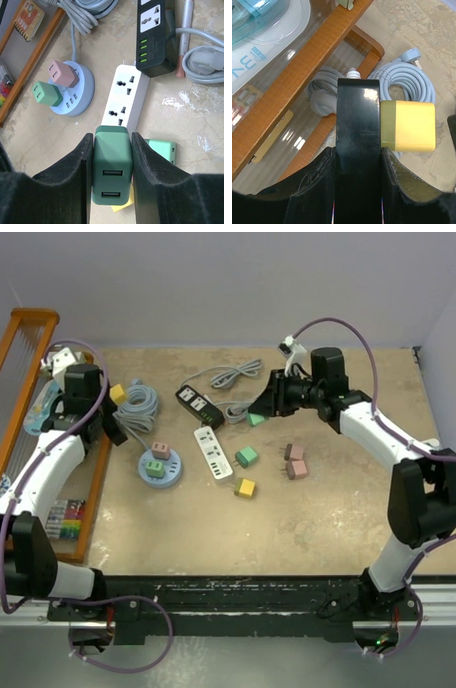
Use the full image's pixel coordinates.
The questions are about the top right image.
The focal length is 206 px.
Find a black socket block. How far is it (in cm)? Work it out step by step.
Location: (358, 110)
Edges: (336, 154), (380, 154)
Apparent size = 380 − 336 = 44 px
Physical size ≈ 2.8 cm
Distance from the camera = focal length × physical size / apparent size = 206 × 2.8 / 44 = 13.1 cm
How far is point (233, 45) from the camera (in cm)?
15.0
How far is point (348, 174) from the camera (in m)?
0.127
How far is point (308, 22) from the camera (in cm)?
16.8
